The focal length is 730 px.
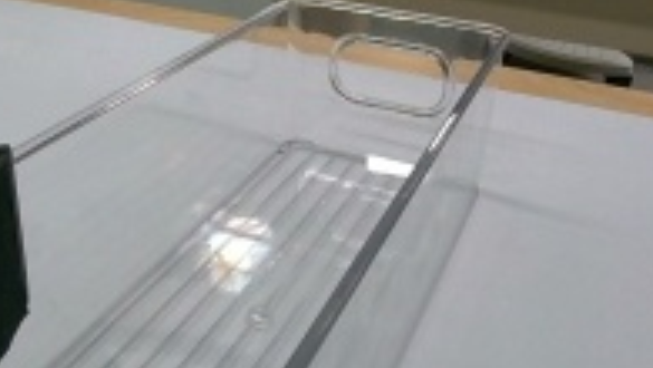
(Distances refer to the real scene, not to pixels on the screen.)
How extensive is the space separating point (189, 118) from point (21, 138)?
0.419 ft

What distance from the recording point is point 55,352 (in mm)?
222

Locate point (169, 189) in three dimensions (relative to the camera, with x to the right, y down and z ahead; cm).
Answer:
(-5.7, 0.2, 26.2)

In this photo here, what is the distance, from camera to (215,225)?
0.945ft

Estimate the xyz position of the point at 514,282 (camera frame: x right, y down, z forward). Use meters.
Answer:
(0.067, 0.035, 0.269)

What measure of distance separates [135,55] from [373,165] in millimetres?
197

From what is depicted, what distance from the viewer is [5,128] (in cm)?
35.2

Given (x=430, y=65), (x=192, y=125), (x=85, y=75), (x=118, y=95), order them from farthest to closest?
(x=85, y=75) > (x=430, y=65) > (x=192, y=125) > (x=118, y=95)

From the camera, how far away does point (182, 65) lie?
24.7 cm

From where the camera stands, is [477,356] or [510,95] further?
[510,95]

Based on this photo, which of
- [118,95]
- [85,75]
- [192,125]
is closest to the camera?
[118,95]

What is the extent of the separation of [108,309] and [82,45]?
269 mm

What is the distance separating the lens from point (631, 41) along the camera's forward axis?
1.384 metres

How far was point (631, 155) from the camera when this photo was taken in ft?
1.192

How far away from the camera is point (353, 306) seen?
0.482ft

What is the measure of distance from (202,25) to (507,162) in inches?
12.03

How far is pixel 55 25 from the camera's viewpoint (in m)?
0.491

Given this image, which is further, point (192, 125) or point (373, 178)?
point (373, 178)

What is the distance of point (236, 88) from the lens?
0.950 ft

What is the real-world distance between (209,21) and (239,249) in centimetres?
34.8

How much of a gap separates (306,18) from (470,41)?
71 millimetres

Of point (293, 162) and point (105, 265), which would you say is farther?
point (293, 162)

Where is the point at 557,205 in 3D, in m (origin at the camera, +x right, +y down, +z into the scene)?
(0.098, 0.009, 0.317)
